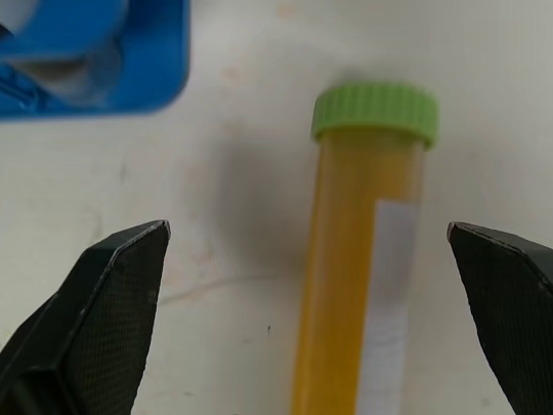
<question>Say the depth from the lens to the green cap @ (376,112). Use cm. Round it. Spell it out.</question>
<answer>eleven centimetres</answer>
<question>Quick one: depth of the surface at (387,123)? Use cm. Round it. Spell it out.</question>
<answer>eleven centimetres</answer>
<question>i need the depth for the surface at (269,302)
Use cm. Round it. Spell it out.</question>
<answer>thirteen centimetres</answer>
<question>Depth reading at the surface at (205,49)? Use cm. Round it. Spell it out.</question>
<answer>fourteen centimetres</answer>
